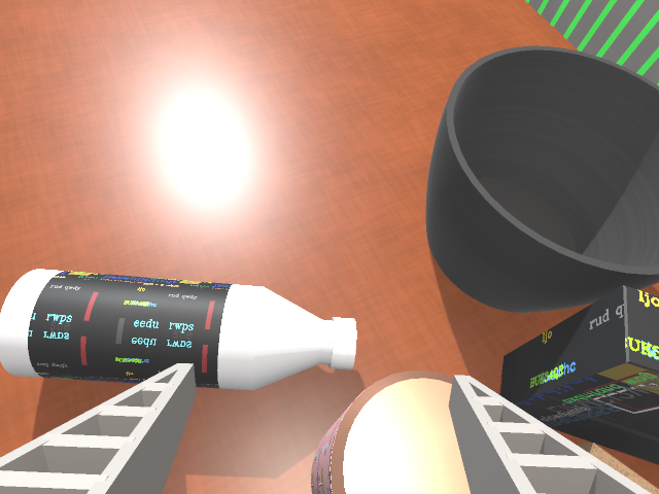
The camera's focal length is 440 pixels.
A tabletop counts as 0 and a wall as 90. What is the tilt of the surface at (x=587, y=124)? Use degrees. 81 degrees
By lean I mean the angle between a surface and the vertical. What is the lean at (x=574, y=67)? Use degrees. 3 degrees
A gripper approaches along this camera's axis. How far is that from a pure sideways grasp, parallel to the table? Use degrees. 60 degrees
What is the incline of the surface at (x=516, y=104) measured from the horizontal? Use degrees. 81 degrees
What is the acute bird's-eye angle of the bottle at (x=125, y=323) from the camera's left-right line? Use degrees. 2 degrees
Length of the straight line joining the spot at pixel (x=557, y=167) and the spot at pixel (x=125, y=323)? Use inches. 13.0 inches
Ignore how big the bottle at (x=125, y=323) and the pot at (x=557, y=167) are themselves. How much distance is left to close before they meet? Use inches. 3.1 inches
